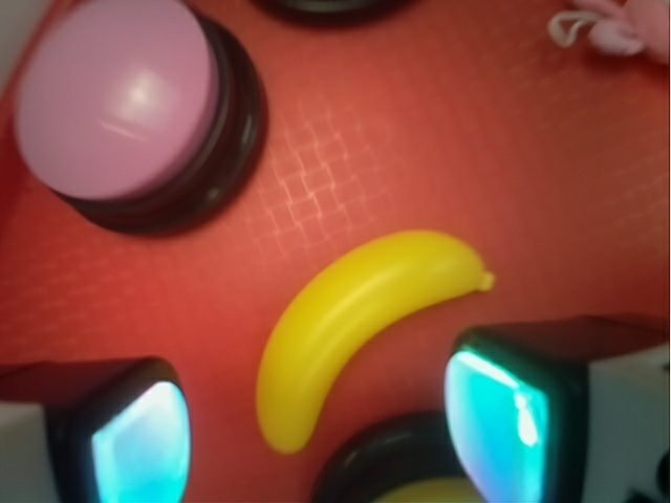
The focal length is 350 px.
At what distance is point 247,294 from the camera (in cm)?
12.2

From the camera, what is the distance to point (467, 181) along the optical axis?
0.378 ft

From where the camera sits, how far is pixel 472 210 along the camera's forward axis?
4.52 inches

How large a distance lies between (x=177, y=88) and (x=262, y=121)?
1.32 inches

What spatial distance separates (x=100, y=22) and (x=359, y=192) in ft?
0.33

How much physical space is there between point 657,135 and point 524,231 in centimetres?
6.2

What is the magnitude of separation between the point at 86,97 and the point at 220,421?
0.379ft

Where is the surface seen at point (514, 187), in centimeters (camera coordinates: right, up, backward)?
(6.6, 2.3, -11.4)

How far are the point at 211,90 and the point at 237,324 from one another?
0.08 meters

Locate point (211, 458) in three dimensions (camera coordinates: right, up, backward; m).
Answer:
(-0.039, -0.073, -0.121)

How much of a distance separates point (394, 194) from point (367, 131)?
0.95 inches

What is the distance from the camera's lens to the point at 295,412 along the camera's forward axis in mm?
105

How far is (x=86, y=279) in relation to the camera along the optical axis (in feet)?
0.42

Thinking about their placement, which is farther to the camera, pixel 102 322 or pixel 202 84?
pixel 102 322

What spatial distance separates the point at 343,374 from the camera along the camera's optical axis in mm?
118

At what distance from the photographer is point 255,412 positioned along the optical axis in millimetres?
120

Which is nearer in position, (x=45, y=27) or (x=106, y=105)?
(x=106, y=105)

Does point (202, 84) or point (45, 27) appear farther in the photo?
point (45, 27)

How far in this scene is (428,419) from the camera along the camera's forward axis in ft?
0.36

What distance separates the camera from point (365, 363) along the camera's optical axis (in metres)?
0.12

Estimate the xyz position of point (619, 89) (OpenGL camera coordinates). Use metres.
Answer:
(0.107, 0.059, -0.110)
